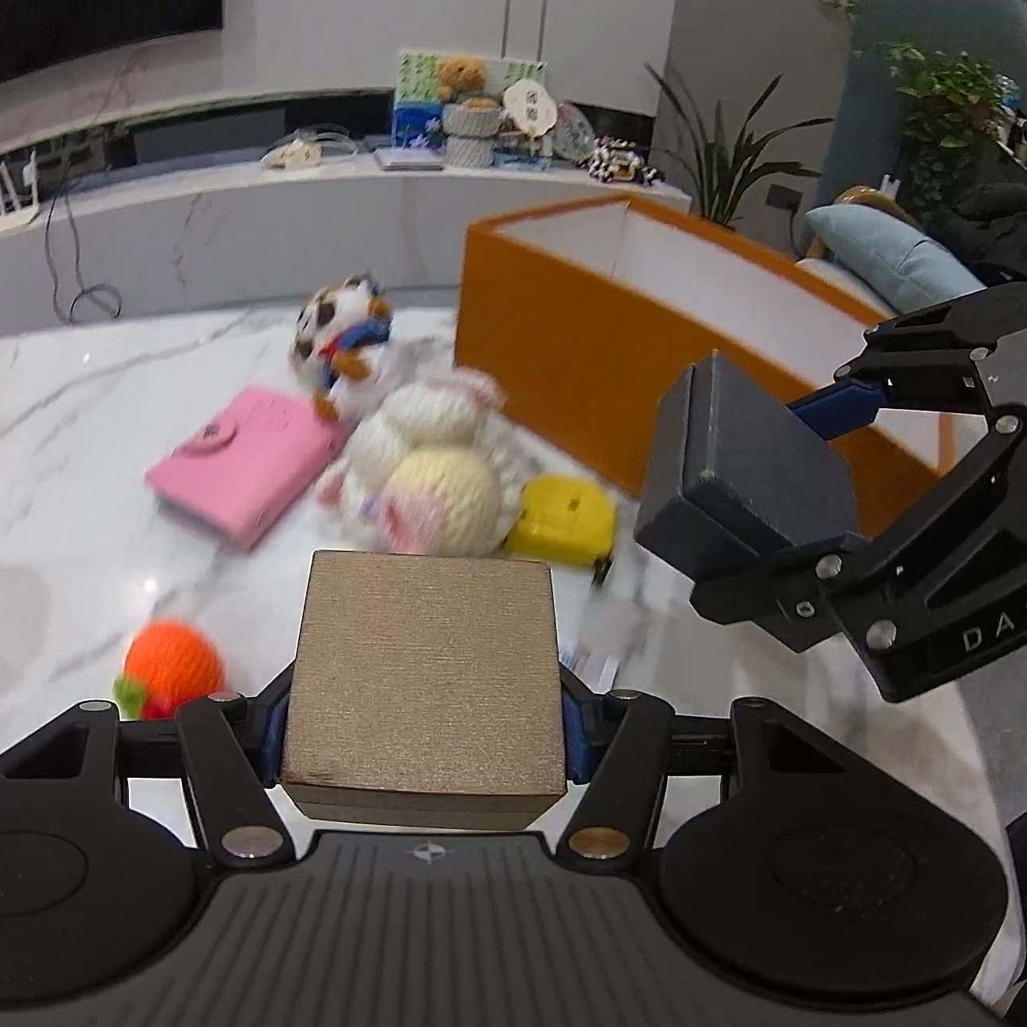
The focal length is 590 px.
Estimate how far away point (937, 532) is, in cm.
9.6
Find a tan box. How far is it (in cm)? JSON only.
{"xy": [422, 673], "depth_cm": 12.1}
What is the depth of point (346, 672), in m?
0.120
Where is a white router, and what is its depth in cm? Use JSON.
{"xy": [4, 189], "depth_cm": 102.9}
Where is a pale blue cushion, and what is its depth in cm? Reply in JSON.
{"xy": [893, 253], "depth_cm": 58.1}
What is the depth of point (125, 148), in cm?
115.9
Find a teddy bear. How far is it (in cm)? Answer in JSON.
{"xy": [463, 77], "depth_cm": 113.0}
